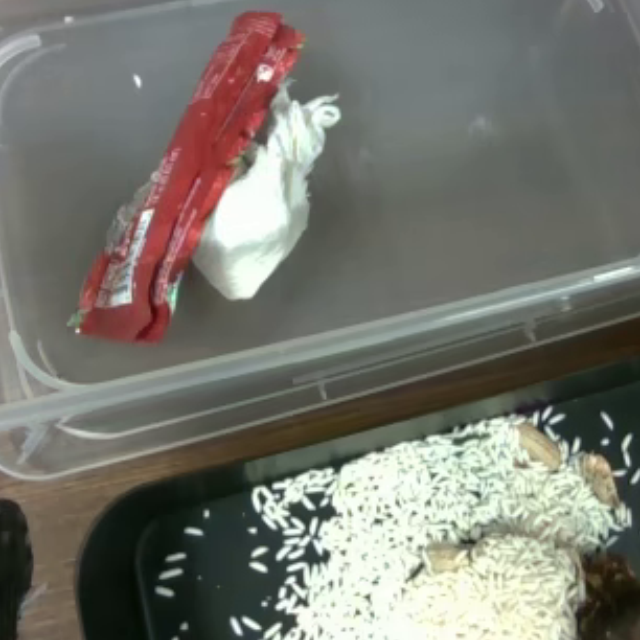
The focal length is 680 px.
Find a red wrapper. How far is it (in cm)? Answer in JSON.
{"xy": [130, 289], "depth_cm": 21.1}
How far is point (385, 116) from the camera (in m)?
0.286
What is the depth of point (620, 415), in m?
0.253
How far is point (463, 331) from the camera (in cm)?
26.0
